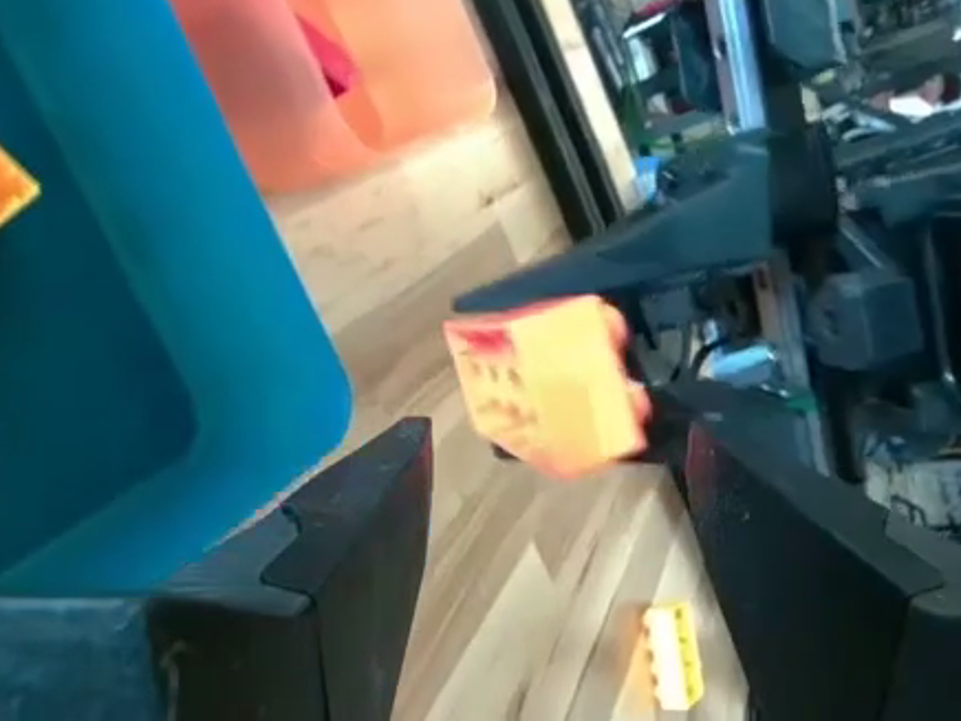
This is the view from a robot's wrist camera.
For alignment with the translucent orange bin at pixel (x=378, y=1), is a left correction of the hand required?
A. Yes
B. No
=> A. Yes
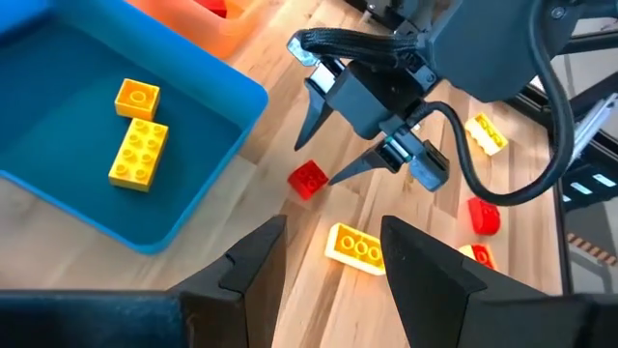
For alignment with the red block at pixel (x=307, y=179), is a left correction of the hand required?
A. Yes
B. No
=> A. Yes
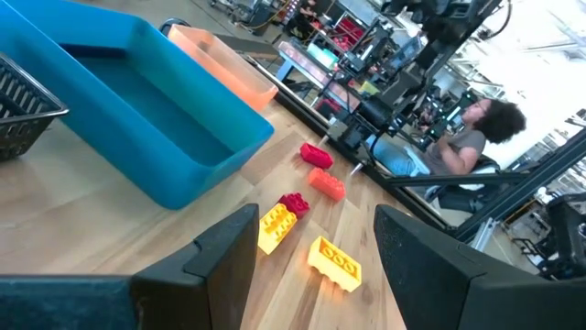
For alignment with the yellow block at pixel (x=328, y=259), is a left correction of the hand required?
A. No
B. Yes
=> A. No
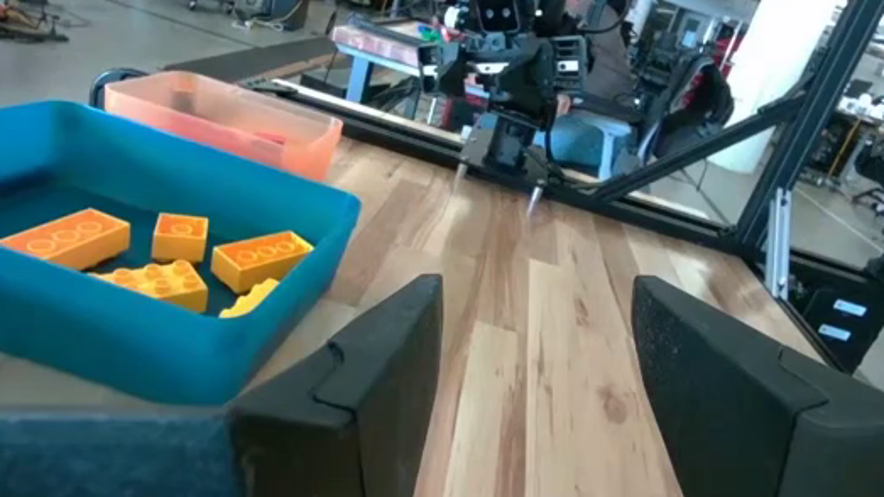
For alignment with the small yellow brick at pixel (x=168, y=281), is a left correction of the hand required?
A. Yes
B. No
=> A. Yes
